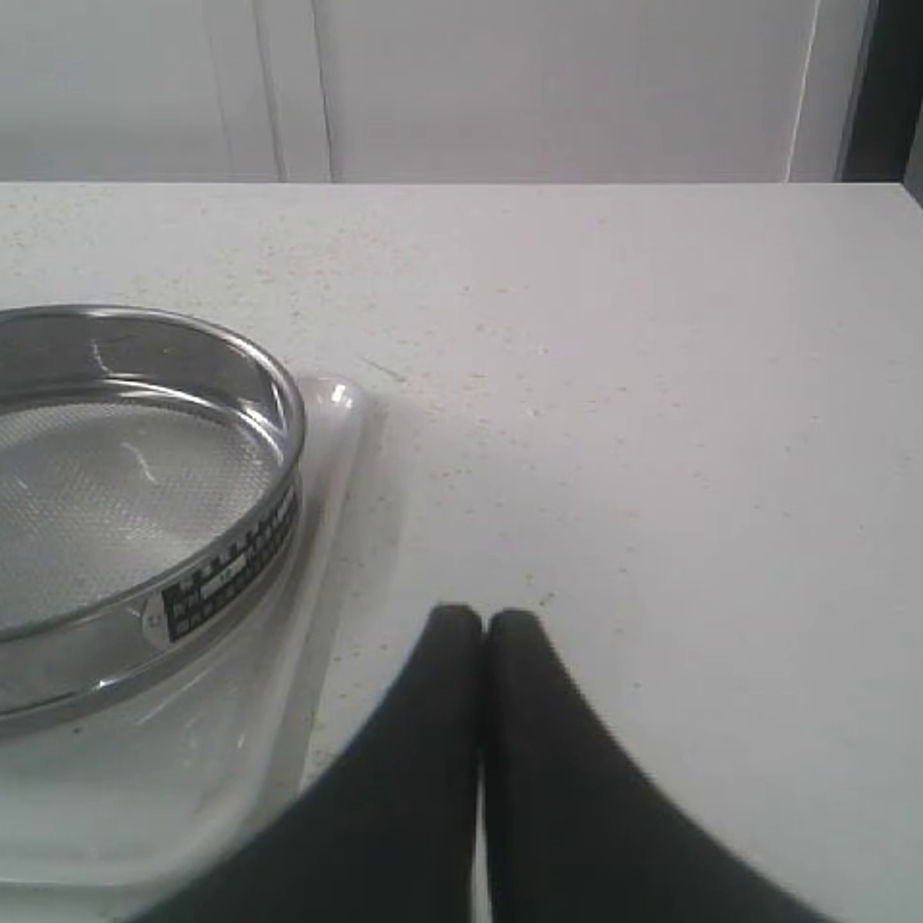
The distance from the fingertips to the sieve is 36 centimeters.
